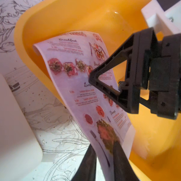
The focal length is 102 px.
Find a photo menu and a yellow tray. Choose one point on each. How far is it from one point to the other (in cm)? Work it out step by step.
Photo menu: pixel (78, 87), depth ≈ 12.2 cm
Yellow tray: pixel (169, 149), depth ≈ 21.8 cm
Difference in the image plane ≈ 20.9 cm
Depth difference = 21.8 - 12.2 = 9.6 cm
Straight-line distance = √(difference in the image plane² + depth difference²) = √(20.9² + 9.6²) = 23.0 cm
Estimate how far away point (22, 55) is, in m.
0.110
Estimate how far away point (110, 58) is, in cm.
11.2
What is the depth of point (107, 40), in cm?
22.6
